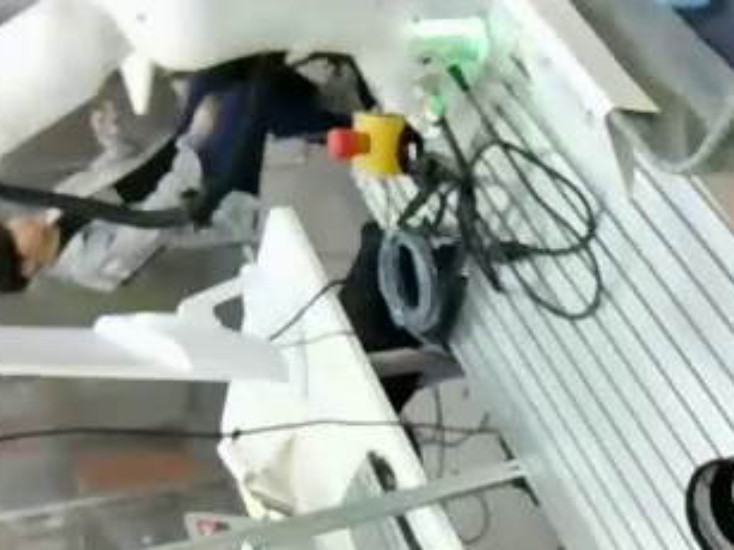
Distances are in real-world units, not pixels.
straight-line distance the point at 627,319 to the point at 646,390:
7 cm
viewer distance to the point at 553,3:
51 cm
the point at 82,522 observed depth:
256 cm
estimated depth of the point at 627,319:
76 cm
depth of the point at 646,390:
74 cm
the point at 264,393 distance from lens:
125 cm
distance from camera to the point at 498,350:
95 cm
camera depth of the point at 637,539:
75 cm
